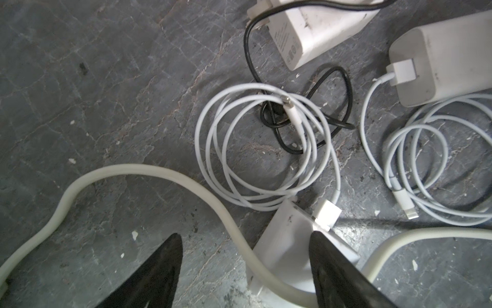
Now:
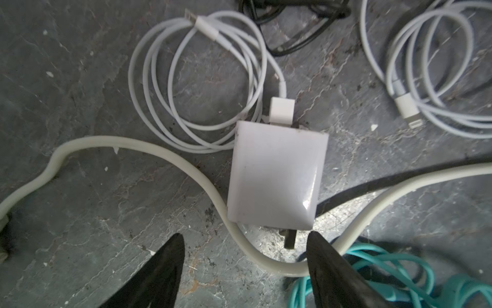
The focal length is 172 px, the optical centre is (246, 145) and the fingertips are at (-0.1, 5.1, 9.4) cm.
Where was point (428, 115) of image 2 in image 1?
[419, 204]
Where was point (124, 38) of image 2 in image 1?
[152, 130]
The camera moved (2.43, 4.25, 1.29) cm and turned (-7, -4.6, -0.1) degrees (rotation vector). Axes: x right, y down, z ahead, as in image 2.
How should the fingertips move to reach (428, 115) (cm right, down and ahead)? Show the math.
In image 1: (419, 204)
Lens distortion: small, but non-square pixels can throw off triangulation
Estimated depth ≈ 10.3 cm
Right of the camera = (x - centre x) * depth / focal length = (428 - 246) * 10.3 / 172 = 10.9 cm
Down from the camera = (y - centre y) * depth / focal length = (115 - 145) * 10.3 / 172 = -1.8 cm
Offset = (right, down, depth) - fingertips = (10.9, -1.8, 10.3) - (-0.1, 5.1, 9.4) = (11.0, -6.9, 0.9) cm
Between the fingers? no
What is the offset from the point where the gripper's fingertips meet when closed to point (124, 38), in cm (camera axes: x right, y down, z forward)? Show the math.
In image 1: (152, 130)
Lens distortion: small, but non-square pixels can throw off triangulation
Estimated depth ≈ 11.9 cm
Right of the camera ≈ -8.4 cm
Down from the camera ≈ -6.9 cm
Offset = (right, down, depth) - fingertips = (-8.4, -6.9, 11.9) - (-0.1, 5.1, 9.4) = (-8.3, -12.0, 2.5) cm
Between the fingers? no
